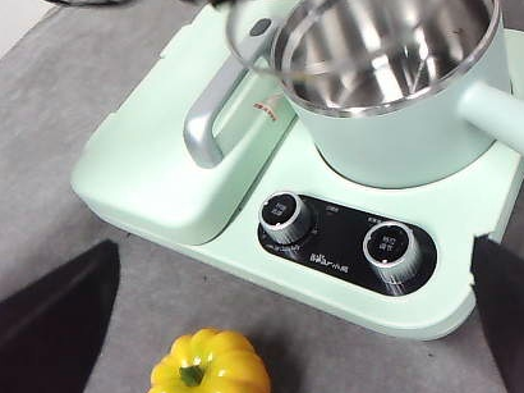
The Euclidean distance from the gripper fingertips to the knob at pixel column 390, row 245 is twenty-four centimetres.
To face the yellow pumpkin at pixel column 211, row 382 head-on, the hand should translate five centimetres to the left and twenty-two centimetres down.
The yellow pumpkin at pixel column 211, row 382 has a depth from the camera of thirty-seven centimetres.
